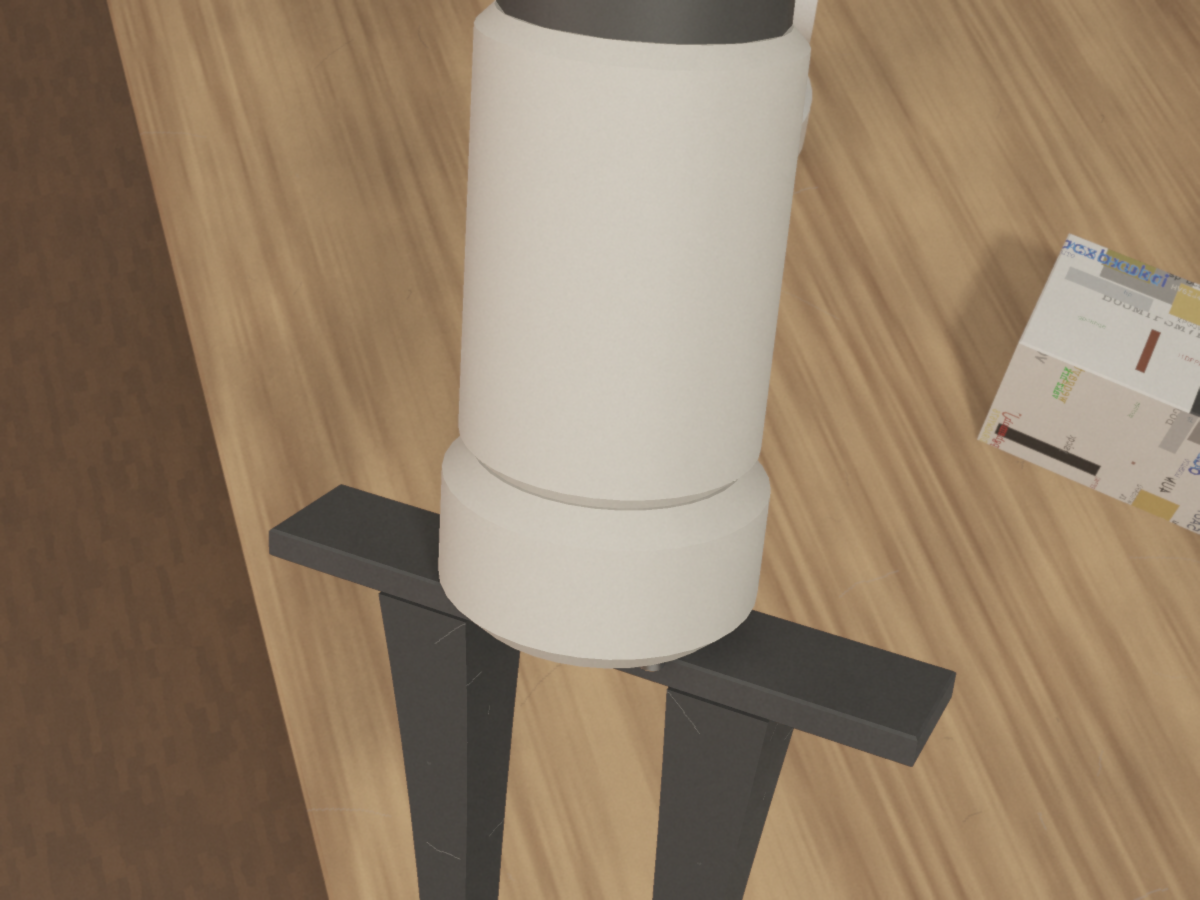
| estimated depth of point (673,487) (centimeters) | 26.2 |
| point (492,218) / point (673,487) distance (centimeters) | 5.1 |
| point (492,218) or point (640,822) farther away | point (640,822) |
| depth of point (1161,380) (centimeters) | 65.1 |
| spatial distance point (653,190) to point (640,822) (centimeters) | 43.8 |
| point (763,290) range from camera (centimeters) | 25.8 |
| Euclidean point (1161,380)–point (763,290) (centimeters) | 44.0 |
